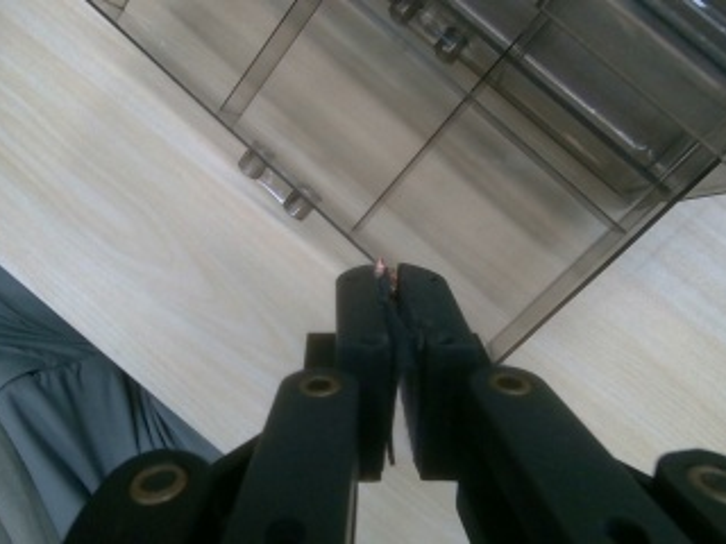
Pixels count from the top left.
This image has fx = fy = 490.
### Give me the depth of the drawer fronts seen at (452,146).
0.223 meters

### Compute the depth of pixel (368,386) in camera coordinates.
0.079 meters

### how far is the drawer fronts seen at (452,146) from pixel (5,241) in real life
0.235 meters

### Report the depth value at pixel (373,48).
0.224 meters

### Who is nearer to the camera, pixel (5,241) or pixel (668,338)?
Pixel (668,338)

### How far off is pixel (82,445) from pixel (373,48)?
0.279 meters

